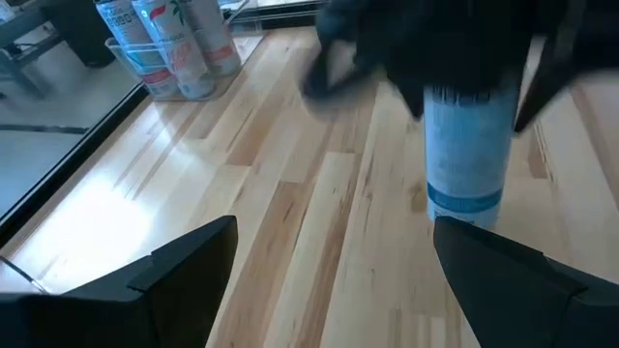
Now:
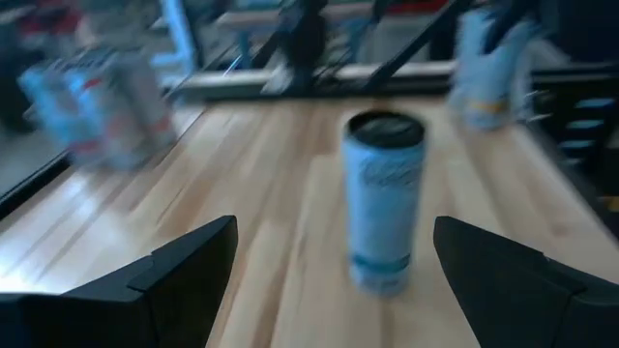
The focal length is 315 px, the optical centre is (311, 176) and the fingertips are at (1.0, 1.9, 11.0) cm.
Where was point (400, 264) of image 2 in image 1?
[488, 201]
